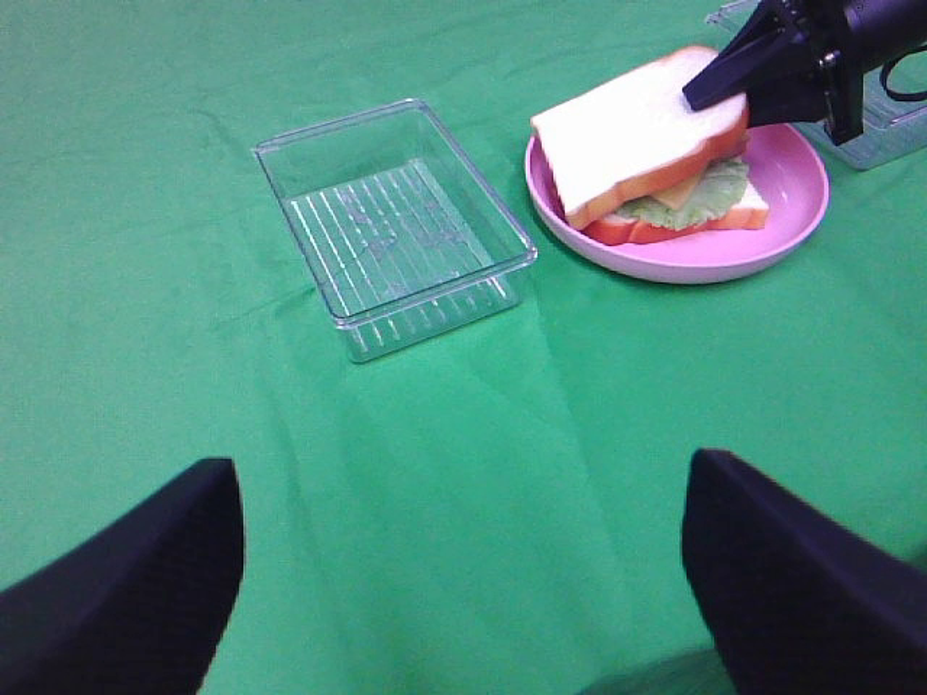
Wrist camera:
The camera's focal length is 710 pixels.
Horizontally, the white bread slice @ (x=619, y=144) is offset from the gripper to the right.
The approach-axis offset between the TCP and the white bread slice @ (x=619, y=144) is 39 cm.
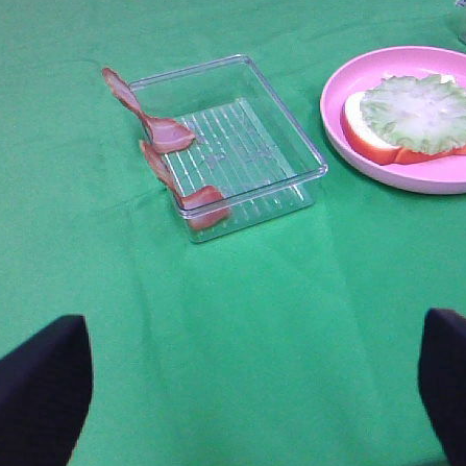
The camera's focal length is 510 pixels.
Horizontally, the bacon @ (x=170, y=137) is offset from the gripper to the left.
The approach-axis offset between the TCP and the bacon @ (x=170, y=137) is 42 cm.
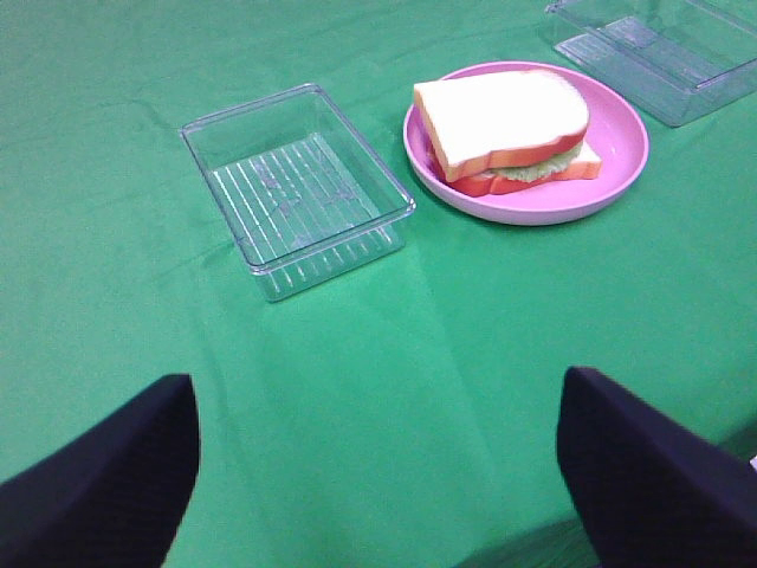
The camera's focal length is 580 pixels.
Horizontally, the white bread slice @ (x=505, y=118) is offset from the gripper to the right.
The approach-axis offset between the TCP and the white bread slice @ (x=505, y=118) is 40 cm.
